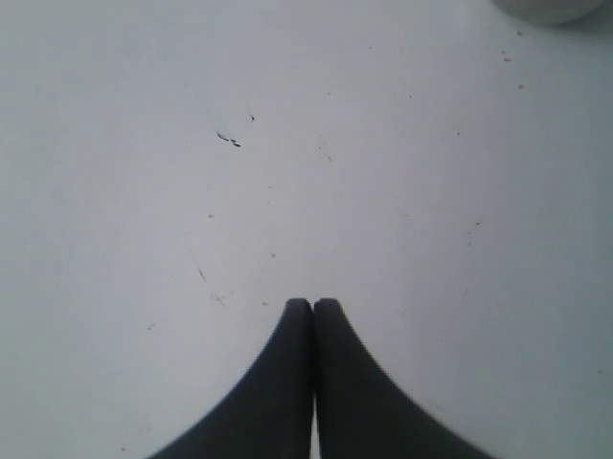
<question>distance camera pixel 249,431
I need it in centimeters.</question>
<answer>6.4 cm</answer>
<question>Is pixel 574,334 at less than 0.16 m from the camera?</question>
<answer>nope</answer>
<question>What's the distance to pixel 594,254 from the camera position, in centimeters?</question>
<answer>21.9 cm</answer>
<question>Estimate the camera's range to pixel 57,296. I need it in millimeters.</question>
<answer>239 mm</answer>
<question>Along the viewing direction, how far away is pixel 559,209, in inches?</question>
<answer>8.8 in</answer>
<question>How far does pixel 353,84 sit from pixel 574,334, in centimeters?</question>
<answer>15.7 cm</answer>
